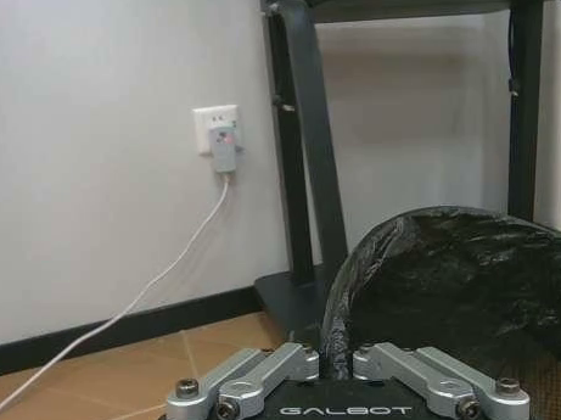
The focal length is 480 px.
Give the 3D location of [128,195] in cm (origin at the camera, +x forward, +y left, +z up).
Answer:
(90.3, 28.0, 2.6)

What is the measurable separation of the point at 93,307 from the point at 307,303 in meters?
0.414

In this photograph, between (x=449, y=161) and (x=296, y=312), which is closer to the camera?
(x=296, y=312)

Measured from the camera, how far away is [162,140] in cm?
90.0

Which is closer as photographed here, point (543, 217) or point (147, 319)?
point (147, 319)

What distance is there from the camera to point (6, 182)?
83.8cm

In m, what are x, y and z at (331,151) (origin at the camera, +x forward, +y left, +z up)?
(0.705, -0.076, 0.085)

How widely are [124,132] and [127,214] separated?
152 millimetres

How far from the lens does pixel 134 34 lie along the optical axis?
2.781ft

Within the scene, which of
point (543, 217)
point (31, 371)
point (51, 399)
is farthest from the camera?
point (543, 217)

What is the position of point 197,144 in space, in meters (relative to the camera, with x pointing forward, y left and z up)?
(0.921, 0.155, 0.123)

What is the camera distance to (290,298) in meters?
0.878

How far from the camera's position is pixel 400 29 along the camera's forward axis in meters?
0.995

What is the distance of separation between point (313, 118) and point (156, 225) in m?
0.402

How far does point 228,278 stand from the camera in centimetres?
99.9

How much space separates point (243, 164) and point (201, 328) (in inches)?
13.58

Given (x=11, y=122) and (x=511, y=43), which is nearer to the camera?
(x=11, y=122)

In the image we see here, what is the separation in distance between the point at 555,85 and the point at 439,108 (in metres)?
0.241

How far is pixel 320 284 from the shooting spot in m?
0.914

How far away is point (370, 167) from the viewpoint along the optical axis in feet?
3.439

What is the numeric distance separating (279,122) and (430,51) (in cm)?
42.5

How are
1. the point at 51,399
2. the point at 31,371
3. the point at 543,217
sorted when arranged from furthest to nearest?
the point at 543,217 → the point at 31,371 → the point at 51,399

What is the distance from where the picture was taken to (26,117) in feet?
2.710
